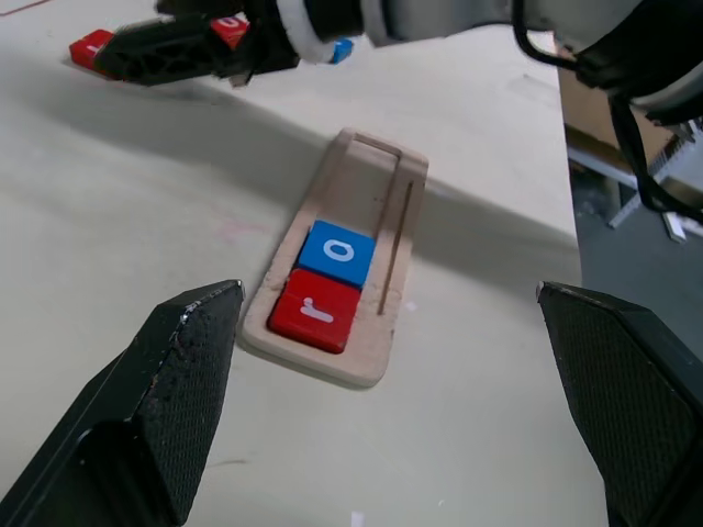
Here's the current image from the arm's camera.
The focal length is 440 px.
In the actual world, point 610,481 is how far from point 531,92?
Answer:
0.444 m
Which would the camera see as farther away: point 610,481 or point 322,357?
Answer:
point 322,357
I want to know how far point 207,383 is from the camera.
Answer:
0.080 m
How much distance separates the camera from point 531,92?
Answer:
0.438 m
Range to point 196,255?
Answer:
0.193 m
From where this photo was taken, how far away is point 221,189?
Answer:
0.222 m
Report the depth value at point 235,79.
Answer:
0.251 m
